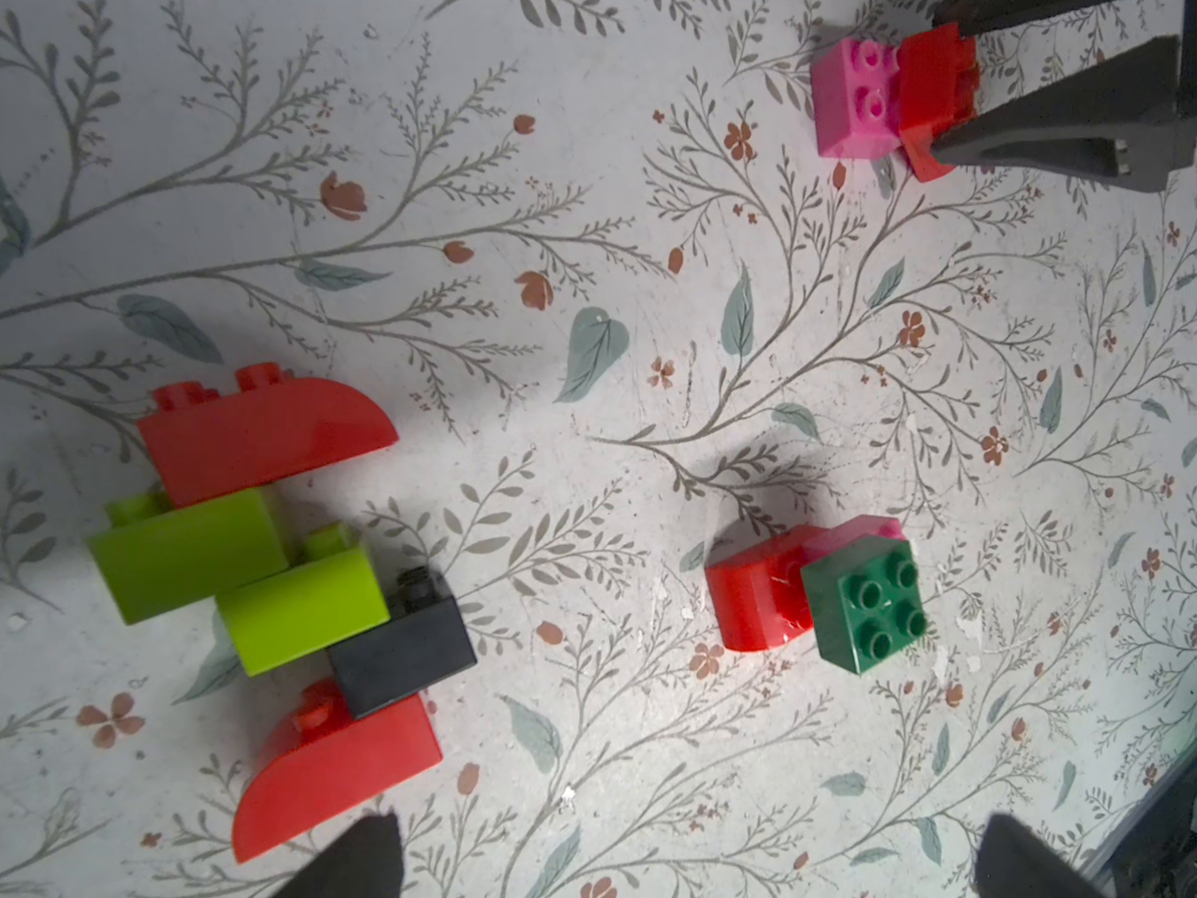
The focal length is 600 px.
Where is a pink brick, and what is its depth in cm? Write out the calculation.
Location: (856, 69)
Opposite edges: (813, 101), (895, 97)
Apparent span = √((895 − 813)² + (101 − 97)²) = 82 px
Physical span ≈ 3.1 cm
Distance = focal length × physical span ÷ apparent span = 600 × 3.1 ÷ 82 = 22.7 cm
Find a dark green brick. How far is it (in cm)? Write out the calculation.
Location: (863, 583)
Opposite edges: (813, 617), (918, 591)
Apparent span = √((918 − 813)² + (617 − 591)²) = 108 px
Physical span ≈ 3.5 cm
Distance = focal length × physical span ÷ apparent span = 600 × 3.5 ÷ 108 = 19.4 cm
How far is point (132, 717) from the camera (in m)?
0.151
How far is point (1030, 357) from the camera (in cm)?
30.2
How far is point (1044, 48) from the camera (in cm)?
29.2
